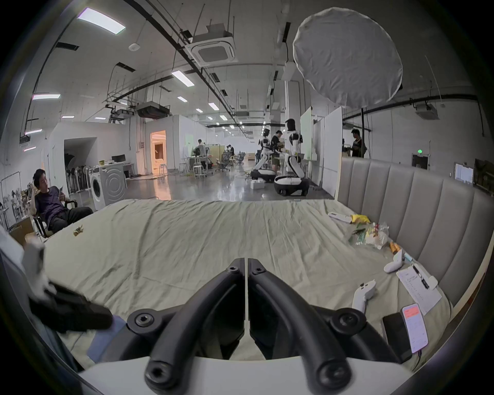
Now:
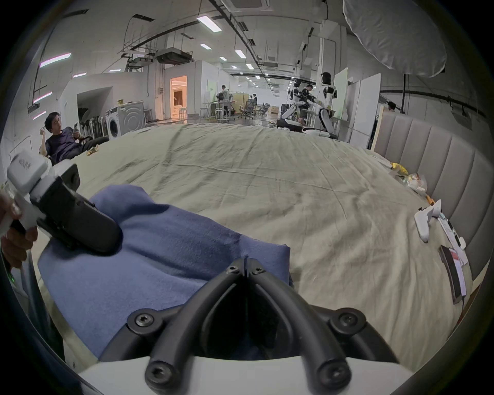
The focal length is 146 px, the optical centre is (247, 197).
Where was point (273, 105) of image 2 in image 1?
[249, 152]
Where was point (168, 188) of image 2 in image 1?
[140, 302]
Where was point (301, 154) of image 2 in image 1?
[245, 248]
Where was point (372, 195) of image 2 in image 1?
[302, 288]
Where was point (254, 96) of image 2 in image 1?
[230, 146]
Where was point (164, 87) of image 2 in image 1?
[145, 141]
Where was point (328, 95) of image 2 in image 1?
[294, 142]
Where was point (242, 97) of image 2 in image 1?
[218, 149]
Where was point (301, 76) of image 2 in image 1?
[271, 120]
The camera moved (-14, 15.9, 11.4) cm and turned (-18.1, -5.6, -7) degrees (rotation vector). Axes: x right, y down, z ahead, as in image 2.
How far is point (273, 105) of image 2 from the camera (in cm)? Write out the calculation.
Same point in image 1: (249, 152)
Lens distortion: too large to triangulate
Depth by eye ≈ 556.9 cm
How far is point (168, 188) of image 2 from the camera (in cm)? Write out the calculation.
Same point in image 1: (140, 302)
Lens distortion: too large to triangulate
Depth by eye ≈ 22.3 cm
